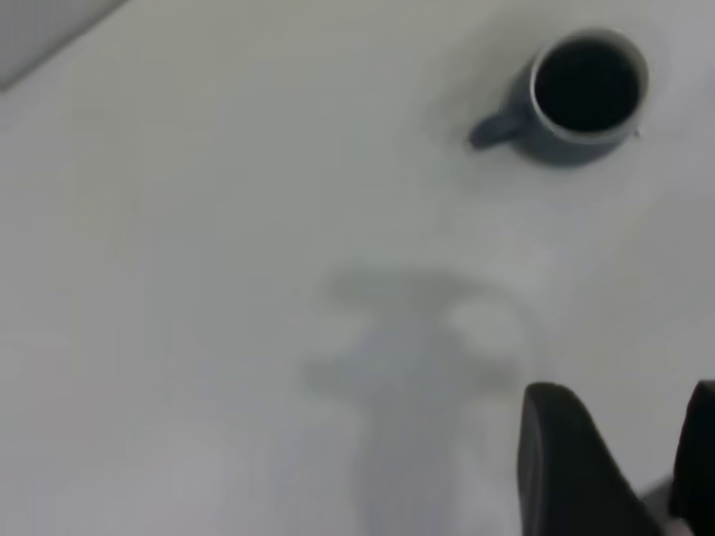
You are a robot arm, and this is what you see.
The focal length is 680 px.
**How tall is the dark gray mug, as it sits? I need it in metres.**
0.103

